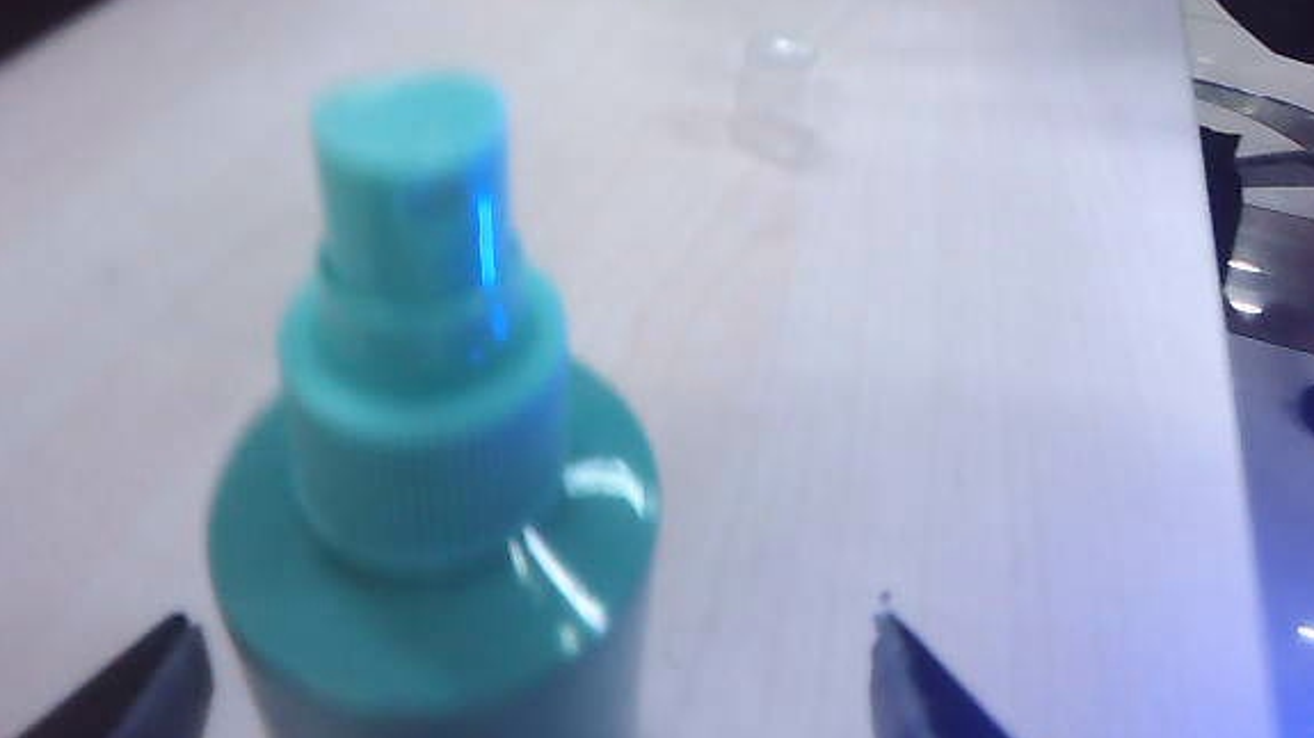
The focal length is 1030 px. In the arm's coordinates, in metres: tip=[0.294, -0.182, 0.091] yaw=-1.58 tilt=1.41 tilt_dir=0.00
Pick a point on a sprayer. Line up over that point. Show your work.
Sprayer: at (430, 528)
Going straight down, the gripper lands at: (530, 648)
Gap right in the picture ≈ -0.007 m
Gap up in the picture ≈ 0.003 m
Picture right, in the arm's axes = (cos(yaw), sin(yaw)) = (cos(-1.58), sin(-1.58)) = (-0.009, -1.000)
Picture up, in the arm's axes = (-sin(yaw), cos(yaw)) = (1.000, -0.009)
Move = gap right × picture right + gap up × picture up = -0.007 × (-0.009, -1.000) + 0.003 × (1.000, -0.009) = (0.003, 0.007) m
Target = tip + move = (0.294, -0.182) + (0.003, 0.007) = (0.297, -0.175) m
Distance to move = √(0.003² + 0.007²) = 0.008 m
Lined up already (within 0.02 m)? 0.008 < 0.02, so yes
